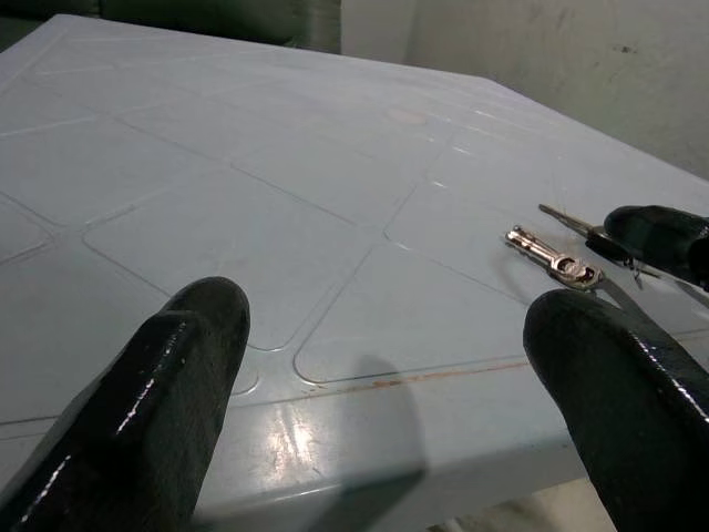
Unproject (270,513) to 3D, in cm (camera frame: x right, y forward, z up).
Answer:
(-2.2, 10.9, -6.1)

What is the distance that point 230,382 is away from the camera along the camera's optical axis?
0.09 meters

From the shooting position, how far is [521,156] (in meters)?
0.45

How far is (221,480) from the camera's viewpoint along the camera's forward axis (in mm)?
111

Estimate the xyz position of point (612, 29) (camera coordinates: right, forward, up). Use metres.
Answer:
(0.544, 0.965, 0.506)

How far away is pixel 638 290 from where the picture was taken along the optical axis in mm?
251

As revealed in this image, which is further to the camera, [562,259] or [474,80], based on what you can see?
[474,80]

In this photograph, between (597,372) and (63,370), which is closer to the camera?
(597,372)

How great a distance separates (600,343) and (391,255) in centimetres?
15.4

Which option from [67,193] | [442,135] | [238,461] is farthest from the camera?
[442,135]

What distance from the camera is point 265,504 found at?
109 mm

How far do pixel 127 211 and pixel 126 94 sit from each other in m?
0.21

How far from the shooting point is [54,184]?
21.9 centimetres

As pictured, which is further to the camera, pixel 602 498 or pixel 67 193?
pixel 67 193

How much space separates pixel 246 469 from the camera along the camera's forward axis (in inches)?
4.53

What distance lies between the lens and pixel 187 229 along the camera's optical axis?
208 millimetres

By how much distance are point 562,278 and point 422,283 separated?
0.09 meters

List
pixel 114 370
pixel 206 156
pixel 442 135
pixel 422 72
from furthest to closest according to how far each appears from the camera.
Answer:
1. pixel 422 72
2. pixel 442 135
3. pixel 206 156
4. pixel 114 370

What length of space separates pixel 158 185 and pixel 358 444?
0.595ft

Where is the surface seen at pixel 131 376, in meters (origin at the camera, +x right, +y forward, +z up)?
(-0.033, 0.063, -0.016)

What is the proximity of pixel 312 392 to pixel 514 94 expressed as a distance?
31.33 inches

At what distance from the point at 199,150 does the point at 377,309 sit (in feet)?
0.60

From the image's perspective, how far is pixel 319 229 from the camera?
0.23 m
